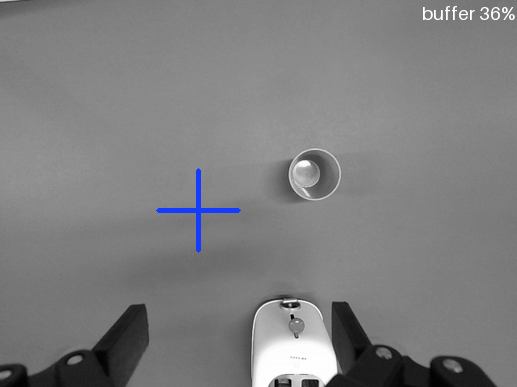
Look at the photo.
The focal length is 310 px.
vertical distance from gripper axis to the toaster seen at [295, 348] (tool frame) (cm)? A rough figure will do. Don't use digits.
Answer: down: twenty centimetres
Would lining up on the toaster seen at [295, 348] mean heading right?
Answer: yep
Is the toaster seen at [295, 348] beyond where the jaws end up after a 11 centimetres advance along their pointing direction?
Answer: yep
